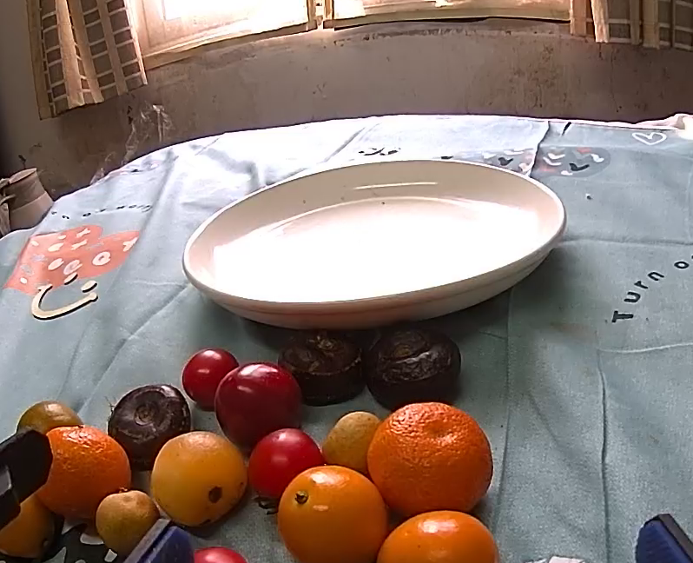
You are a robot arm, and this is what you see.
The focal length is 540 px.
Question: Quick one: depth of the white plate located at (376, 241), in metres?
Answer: 0.380

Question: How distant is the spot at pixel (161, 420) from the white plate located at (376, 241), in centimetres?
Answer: 20.3

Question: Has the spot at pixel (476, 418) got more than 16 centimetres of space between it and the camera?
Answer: Yes.

